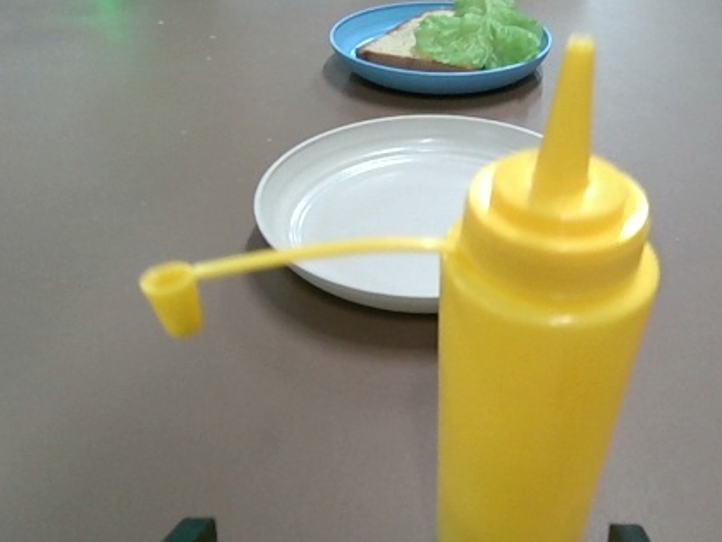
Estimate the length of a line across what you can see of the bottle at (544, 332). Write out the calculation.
True size: about 4.4 cm
Edge pixels: (439, 332), (643, 332)
Apparent size = 643 - 439 = 204 px
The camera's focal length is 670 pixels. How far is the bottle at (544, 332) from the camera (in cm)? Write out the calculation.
Depth = focal length * true size / apparent size = 670 * 4.4 / 204 = 14.5 cm
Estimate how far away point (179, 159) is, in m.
0.458
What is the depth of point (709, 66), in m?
0.627
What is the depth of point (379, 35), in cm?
61.8
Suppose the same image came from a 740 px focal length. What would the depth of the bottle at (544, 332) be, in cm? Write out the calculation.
Depth = focal length * true size / apparent size = 740 * 4.4 / 204 = 16.0 cm
